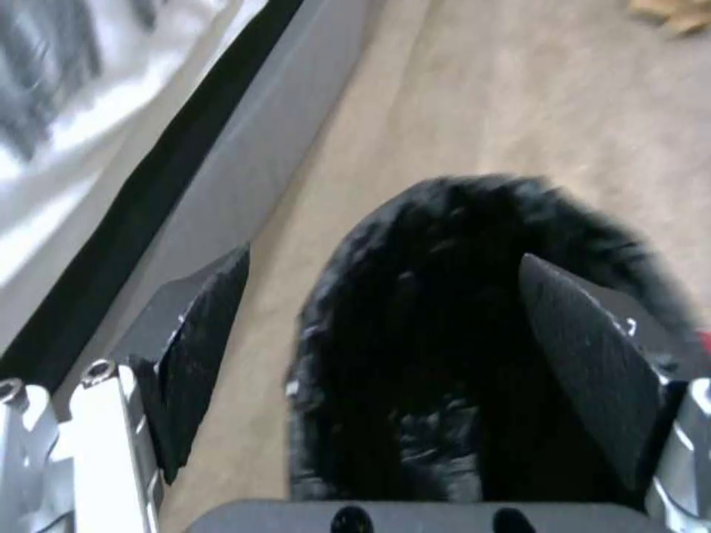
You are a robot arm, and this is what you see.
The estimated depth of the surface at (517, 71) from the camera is 794 mm.
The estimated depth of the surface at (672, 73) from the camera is 716 mm.
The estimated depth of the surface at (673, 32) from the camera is 764 mm.
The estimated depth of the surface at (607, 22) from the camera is 825 mm.
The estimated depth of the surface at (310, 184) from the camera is 719 mm.
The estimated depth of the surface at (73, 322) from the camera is 353 mm.
